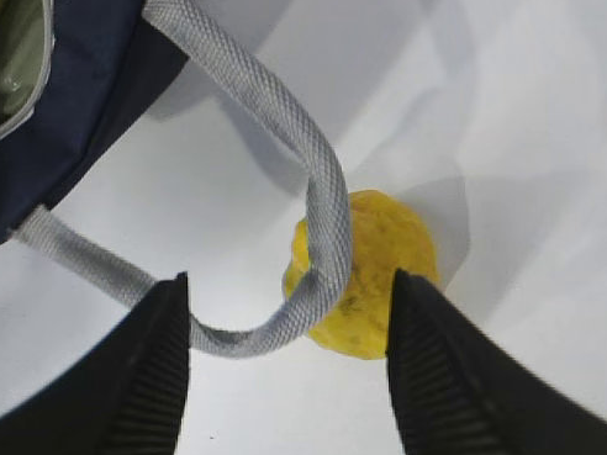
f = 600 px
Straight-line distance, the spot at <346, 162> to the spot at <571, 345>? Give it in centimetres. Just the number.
14
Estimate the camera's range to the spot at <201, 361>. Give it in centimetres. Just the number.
35
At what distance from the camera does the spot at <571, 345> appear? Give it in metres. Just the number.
0.28
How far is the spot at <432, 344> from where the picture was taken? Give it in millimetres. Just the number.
94
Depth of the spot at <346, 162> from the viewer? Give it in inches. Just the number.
13
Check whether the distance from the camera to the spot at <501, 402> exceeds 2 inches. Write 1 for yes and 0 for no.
1
